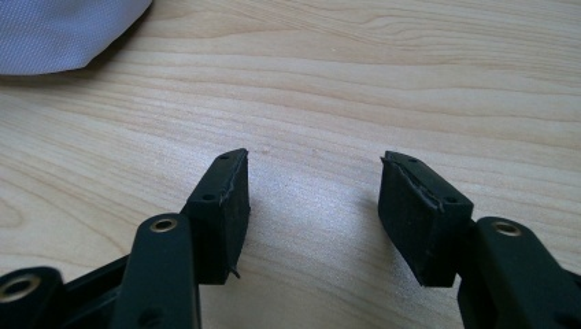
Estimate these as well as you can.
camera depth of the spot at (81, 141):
12.1 cm
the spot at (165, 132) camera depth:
12.4 cm
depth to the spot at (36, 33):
12.0 cm
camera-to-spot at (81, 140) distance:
12.2 cm
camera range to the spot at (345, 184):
11.2 cm
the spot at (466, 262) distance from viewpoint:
6.8 cm
